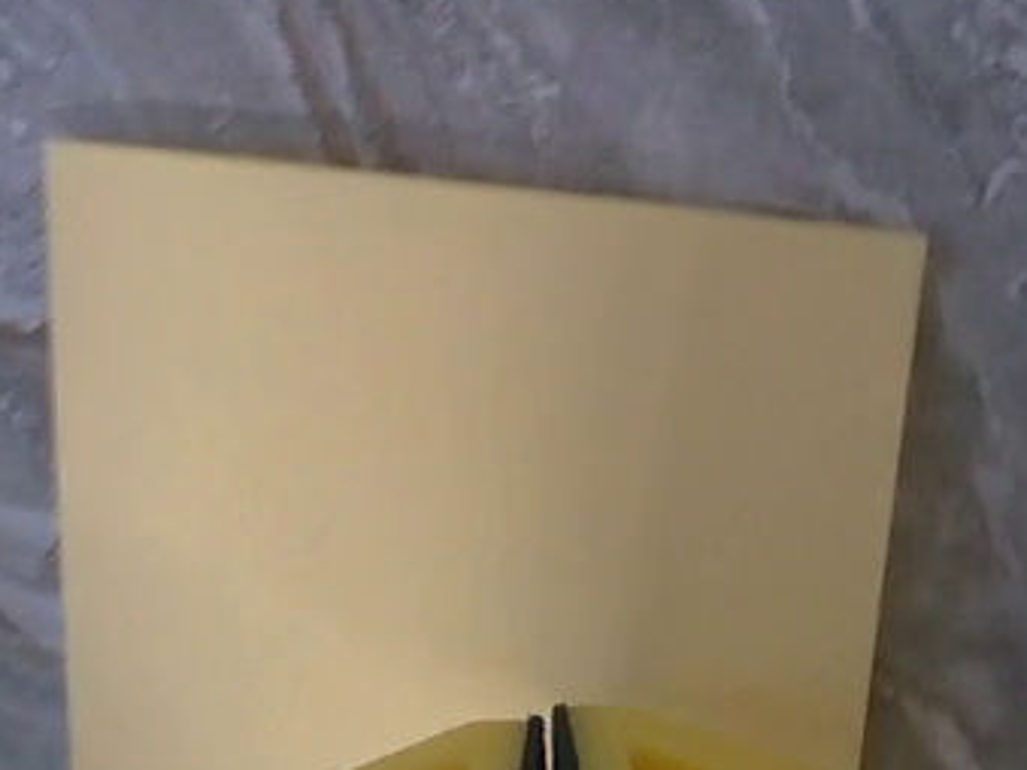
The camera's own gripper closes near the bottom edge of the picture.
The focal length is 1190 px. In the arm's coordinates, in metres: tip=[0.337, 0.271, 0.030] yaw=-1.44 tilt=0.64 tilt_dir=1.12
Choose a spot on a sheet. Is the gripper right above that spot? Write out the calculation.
Sheet: pixel (471, 471)
Where the gripper would land: (631, 699)
Offset right in the image ~ -0.016 m
Offset up in the image ~ 0.019 m
Image right, in the arm's axes = (cos(yaw), sin(yaw)) = (cos(-1.44), sin(-1.44)) = (0.130, -0.991)
Image up, in the arm's axes = (-sin(yaw), cos(yaw)) = (0.991, 0.130)
Move = offset right * image right + offset up * image up = -0.016 * (0.130, -0.991) + 0.019 * (0.991, 0.130) = (0.017, 0.018) m
Target = tip + move = (0.337, 0.271) + (0.017, 0.018) = (0.354, 0.289) m
Distance to move = sqrt(0.017**2 + 0.018**2) = 0.025 m
Lined up (within 0.02 m)? 0.025 >= 0.02, so no
